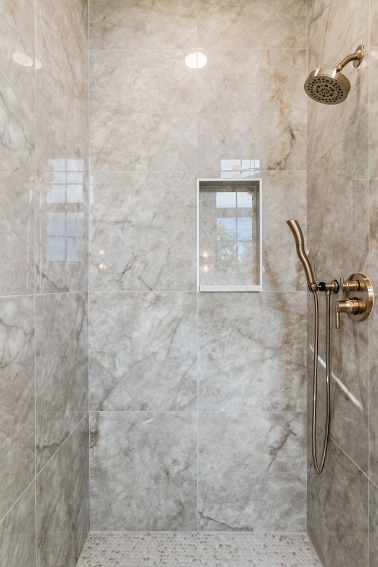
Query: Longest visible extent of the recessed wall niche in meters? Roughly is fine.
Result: 0.5 metres
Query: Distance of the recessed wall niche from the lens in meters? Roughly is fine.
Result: 2.0 metres
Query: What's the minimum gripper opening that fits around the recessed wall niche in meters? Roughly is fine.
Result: 0.3 metres
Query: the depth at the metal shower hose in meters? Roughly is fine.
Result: 1.7 metres
